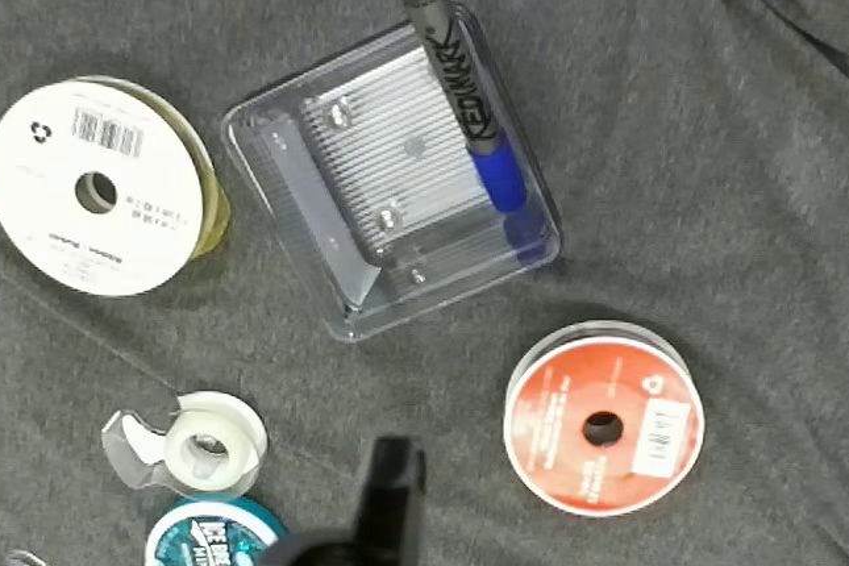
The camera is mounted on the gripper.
The camera sees the round orange-red ribbon spool located at (562, 428) at a depth of 19.6 in.
Measured across, the round orange-red ribbon spool located at (562, 428) comes to 4.1 in.
The slim grey cylindrical marker located at (446, 54) and the round orange-red ribbon spool located at (562, 428) sit about 8.7 in from each other.
